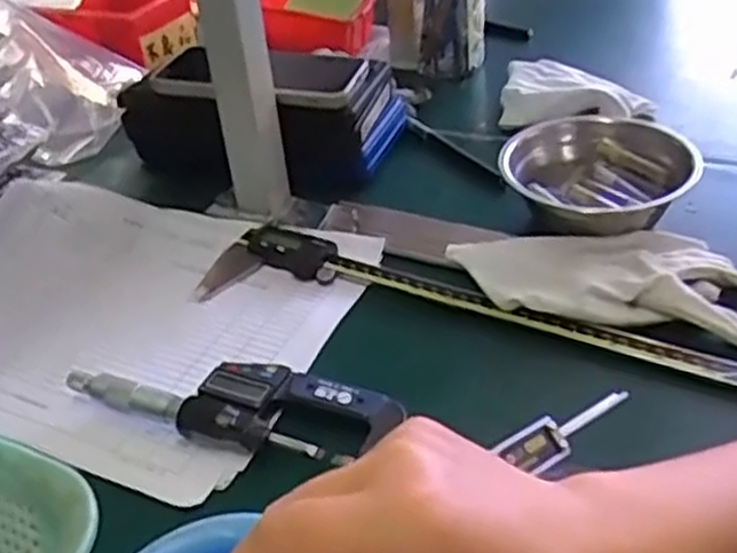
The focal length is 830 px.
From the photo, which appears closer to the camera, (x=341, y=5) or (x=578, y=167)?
(x=578, y=167)

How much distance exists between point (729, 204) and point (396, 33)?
1.204 feet

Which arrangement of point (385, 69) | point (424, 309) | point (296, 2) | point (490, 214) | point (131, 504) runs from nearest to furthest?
point (131, 504)
point (424, 309)
point (490, 214)
point (385, 69)
point (296, 2)

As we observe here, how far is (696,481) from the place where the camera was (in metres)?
0.29

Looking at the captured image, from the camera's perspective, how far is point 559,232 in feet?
1.77

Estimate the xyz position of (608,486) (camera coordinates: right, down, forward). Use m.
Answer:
(0.079, 0.069, 0.276)

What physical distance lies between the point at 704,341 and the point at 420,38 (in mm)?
450

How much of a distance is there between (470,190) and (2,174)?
0.34 m

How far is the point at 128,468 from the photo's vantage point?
434 millimetres

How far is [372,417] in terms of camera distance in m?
0.44

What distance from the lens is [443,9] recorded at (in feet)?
2.51

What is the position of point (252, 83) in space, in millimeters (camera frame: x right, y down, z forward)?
(-76, -127, 547)

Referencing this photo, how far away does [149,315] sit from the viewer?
0.54m

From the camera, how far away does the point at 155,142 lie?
646 mm

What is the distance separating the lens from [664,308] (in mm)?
470

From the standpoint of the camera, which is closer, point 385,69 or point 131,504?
point 131,504

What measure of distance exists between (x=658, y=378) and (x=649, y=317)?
3.9 centimetres

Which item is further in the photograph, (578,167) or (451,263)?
(578,167)

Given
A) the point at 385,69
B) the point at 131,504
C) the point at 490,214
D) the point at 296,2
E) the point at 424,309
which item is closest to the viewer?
the point at 131,504

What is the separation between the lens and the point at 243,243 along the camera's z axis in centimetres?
58.0

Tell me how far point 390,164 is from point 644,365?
27.1 cm

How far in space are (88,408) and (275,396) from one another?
107 millimetres

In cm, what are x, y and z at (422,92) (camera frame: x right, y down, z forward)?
(4.8, -16.3, 73.3)
